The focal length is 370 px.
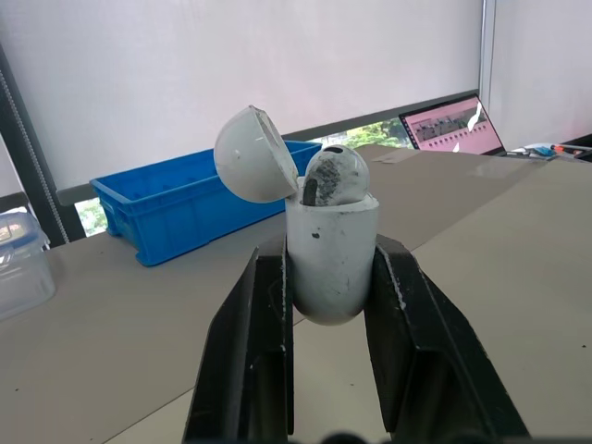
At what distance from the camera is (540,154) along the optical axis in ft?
3.540

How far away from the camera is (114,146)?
71.0 cm

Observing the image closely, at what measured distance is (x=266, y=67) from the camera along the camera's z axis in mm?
866

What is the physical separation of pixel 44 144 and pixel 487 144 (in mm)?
1150

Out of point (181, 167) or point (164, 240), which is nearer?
point (164, 240)

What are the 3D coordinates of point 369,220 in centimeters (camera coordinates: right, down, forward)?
(1.5, 0.0, 7.4)

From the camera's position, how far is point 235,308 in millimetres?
67

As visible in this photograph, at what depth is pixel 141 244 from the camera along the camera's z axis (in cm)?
44.1

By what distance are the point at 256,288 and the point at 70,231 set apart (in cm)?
73.6

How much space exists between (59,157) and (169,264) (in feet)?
1.267

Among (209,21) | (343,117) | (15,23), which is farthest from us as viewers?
(343,117)

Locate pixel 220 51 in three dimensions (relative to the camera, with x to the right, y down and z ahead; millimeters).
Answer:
(-166, -373, 798)

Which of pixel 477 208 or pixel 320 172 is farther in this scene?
pixel 477 208

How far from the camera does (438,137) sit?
41.69 inches

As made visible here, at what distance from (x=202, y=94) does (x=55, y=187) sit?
344 mm

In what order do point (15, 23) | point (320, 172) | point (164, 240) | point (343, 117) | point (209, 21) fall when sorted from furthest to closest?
point (343, 117), point (209, 21), point (15, 23), point (164, 240), point (320, 172)

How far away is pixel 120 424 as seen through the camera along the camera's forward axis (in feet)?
0.729

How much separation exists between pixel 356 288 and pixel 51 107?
756 mm

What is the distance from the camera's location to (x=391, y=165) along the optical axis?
68.7 cm

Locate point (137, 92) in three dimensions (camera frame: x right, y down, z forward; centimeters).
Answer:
(-31.5, -25.4, 71.9)

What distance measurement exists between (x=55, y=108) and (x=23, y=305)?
1.412ft

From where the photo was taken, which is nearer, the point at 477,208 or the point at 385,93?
the point at 477,208

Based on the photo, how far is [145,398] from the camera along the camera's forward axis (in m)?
0.240
